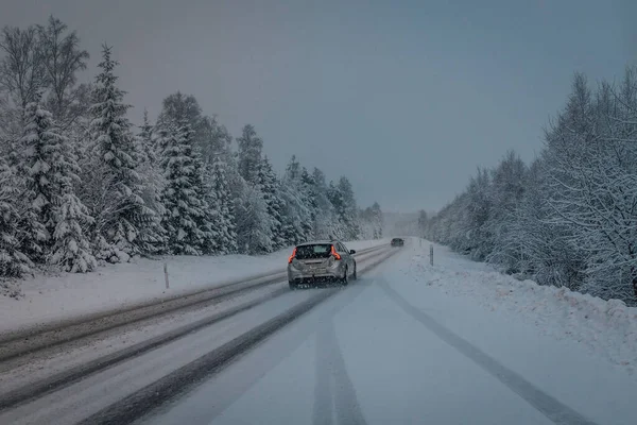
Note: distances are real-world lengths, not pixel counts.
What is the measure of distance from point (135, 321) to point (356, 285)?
324 inches

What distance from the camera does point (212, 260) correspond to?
27688 mm

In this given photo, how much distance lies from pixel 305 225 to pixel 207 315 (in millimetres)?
46910

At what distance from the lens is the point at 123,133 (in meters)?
21.3

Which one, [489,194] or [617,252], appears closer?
[617,252]

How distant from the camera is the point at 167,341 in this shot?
23.2 ft

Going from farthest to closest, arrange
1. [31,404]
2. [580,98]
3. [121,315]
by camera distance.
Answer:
[580,98] → [121,315] → [31,404]

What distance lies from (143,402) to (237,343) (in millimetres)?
2478

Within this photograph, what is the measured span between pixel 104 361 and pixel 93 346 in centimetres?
126

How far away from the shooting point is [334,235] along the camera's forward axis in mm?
73500

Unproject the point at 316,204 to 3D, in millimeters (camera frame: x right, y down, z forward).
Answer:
(-261, -1305, 65125)

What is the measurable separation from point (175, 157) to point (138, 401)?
25503 millimetres

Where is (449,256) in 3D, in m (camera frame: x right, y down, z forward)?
(16.34, 5.49, 49.53)

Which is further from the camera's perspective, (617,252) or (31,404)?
(617,252)

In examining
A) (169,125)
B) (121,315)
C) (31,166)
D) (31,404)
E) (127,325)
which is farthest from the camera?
(169,125)

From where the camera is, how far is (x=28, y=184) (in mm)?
16375

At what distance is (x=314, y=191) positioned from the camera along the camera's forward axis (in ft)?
211

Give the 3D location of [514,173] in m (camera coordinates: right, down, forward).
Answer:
(20.38, -4.03, 41.34)

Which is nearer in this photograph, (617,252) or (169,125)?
(617,252)

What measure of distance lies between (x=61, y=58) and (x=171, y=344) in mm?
26668

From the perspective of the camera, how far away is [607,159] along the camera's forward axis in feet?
36.9

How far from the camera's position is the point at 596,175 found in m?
10.4

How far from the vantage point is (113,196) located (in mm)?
20625
